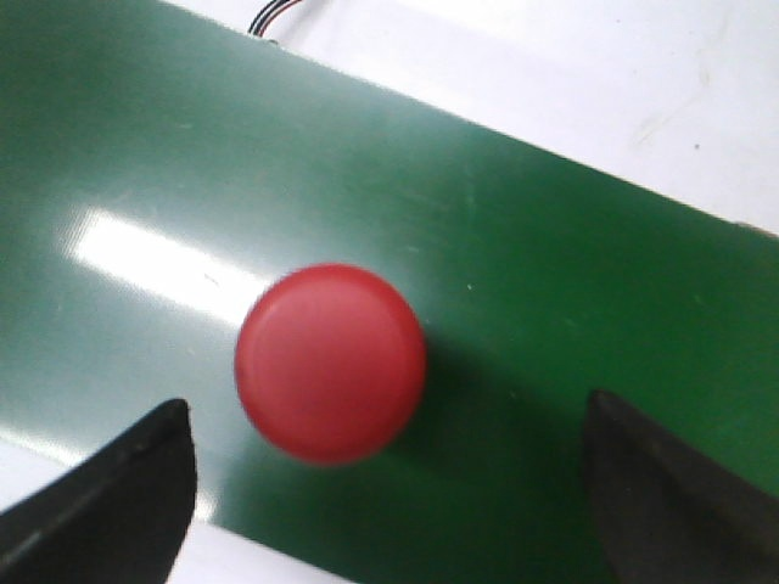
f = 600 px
how far to the red button from the fingertips
Answer in a sentence.
Answer:
The distance from the fingertips to the red button is 0.023 m.
